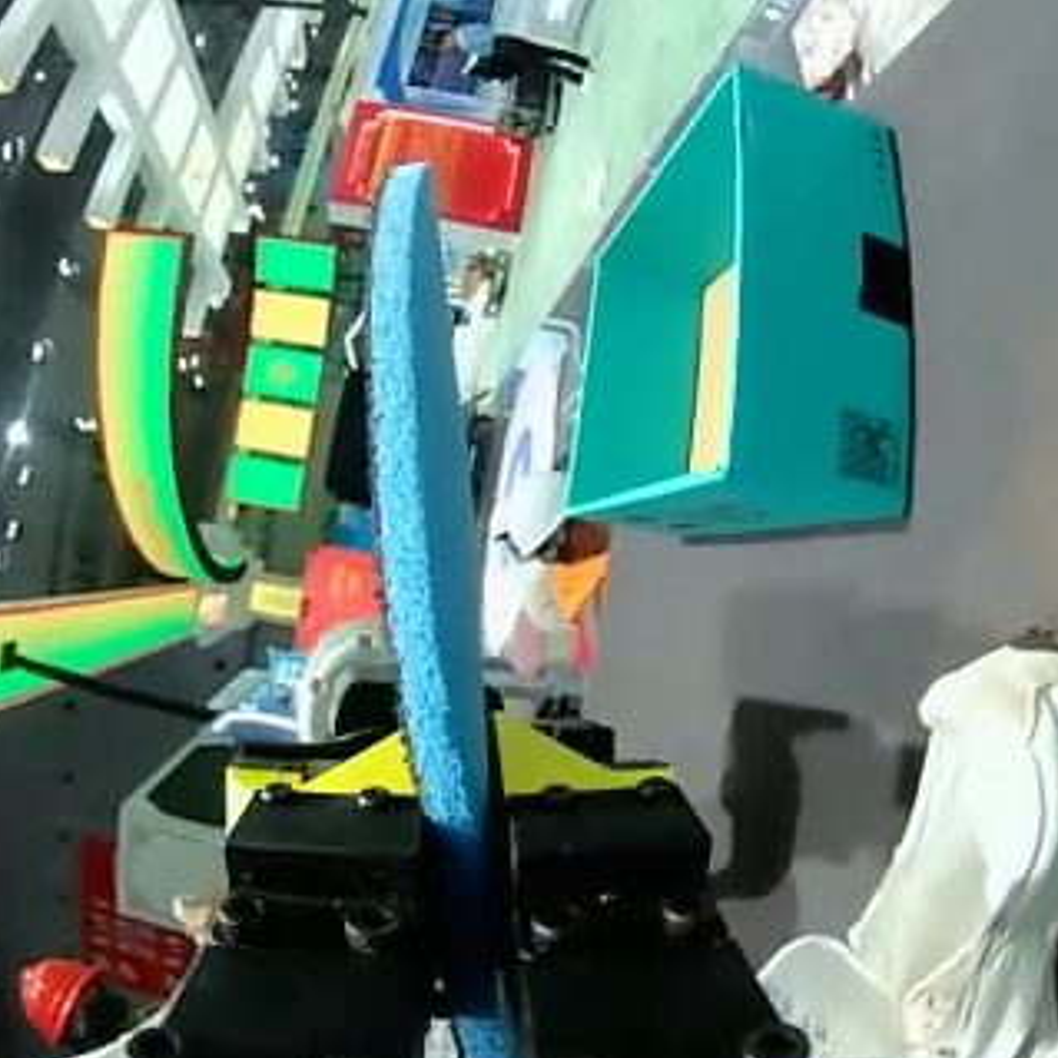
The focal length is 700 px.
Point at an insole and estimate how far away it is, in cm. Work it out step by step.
Location: (422, 532)
Edges: (406, 727), (489, 719)
Apparent size = sqrt((489 - 406)^2 + (727 - 719)^2) = 83 px
Real size ≈ 1.1 cm
Depth = focal length * real size / apparent size = 700 * 1.1 / 83 = 9.3 cm
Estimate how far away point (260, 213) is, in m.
8.465
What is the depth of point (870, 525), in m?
0.417
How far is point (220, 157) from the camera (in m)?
8.014
